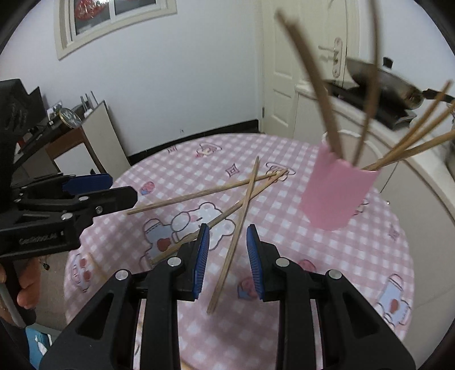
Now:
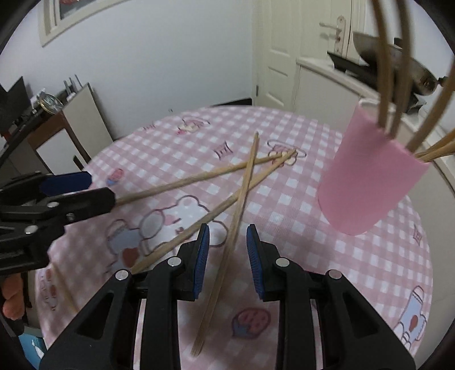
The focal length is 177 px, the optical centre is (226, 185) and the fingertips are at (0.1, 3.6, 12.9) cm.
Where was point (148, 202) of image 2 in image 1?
[176, 206]
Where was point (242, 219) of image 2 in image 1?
[245, 218]
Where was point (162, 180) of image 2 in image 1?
[187, 191]
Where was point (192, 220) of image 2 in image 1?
[210, 218]
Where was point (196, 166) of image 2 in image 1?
[212, 182]
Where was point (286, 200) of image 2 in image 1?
[278, 205]
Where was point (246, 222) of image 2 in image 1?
[248, 220]
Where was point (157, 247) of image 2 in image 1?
[185, 237]
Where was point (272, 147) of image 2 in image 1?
[270, 167]
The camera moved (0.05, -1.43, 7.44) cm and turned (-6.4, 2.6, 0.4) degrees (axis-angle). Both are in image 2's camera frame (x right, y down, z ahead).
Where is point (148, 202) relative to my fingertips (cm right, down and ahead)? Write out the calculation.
In image 1: (176, 206)
Lens distortion: too large to triangulate
Depth by eye ≈ 18.0 cm
Right of the camera ≈ -8.6 cm
Down from the camera ≈ 1.8 cm
From the fingertips = (right, down, depth) - fingertips = (-8.6, 1.8, 18.0) - (0.1, 3.6, 12.9) = (-8.7, -1.8, 5.1) cm
Would the fingertips close on that exact spot? no
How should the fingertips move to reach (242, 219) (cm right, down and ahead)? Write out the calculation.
In image 1: (245, 218)
Lens distortion: small
Without the rotation = (245, 218) rotated by (6.4, -2.6, -0.4) degrees = (237, 198)
Parallax in y = 198 - 219 = -21 px
Pixels from centre = 198 - 185 = 13 px
Depth = (focal length * move down - pixels from centre * move ahead) / parallax = (177 * (-1.43) - 13 * 7.44) / (-21) = (-253.11 - 96.72) / (-21) = -349.83 / (-21) = 16.7 cm
Right of the camera = (x - centre x) * depth / focal length = (242 - 226) * 16.7 / 177 = 1.5 cm
Down from the camera = (y - centre y) * depth / focal length = (219 - 185) * 16.7 / 177 = 3.2 cm
From the fingertips = (right, down, depth) - fingertips = (1.5, 3.2, 16.7) - (0.1, 3.6, 12.9) = (1.4, -0.4, 3.8) cm
Would the fingertips close on that exact spot? no
